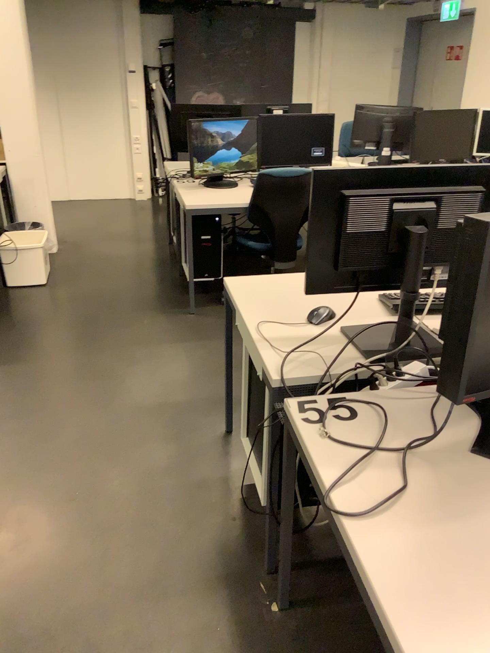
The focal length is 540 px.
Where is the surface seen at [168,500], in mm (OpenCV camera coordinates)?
(-283, 677, 2035)

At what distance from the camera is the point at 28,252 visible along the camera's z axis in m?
3.93

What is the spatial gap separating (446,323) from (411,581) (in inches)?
17.9

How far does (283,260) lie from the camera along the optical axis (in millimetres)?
3355

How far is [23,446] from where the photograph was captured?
231cm

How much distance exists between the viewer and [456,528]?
976 mm

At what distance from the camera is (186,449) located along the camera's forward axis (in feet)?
7.60

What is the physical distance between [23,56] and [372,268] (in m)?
3.93

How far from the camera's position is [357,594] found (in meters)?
1.67

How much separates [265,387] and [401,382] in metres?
0.36

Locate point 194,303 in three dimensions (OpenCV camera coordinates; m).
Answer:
(-0.34, -0.11, 3.72)

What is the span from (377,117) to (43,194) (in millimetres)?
2887

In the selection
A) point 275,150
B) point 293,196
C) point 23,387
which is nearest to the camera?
point 23,387

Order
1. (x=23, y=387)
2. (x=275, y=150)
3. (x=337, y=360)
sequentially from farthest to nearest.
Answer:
1. (x=275, y=150)
2. (x=23, y=387)
3. (x=337, y=360)

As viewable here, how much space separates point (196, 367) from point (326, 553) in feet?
4.51

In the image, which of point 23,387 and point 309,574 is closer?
point 309,574

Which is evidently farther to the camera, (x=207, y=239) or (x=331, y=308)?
(x=207, y=239)

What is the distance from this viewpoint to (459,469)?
1118 millimetres

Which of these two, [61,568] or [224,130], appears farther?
[224,130]

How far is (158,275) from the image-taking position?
4254 mm

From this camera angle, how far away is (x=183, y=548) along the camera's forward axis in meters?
1.83

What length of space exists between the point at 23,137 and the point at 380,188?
3801 millimetres

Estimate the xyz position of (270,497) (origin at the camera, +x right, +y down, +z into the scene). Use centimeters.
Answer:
(8, 51, 155)
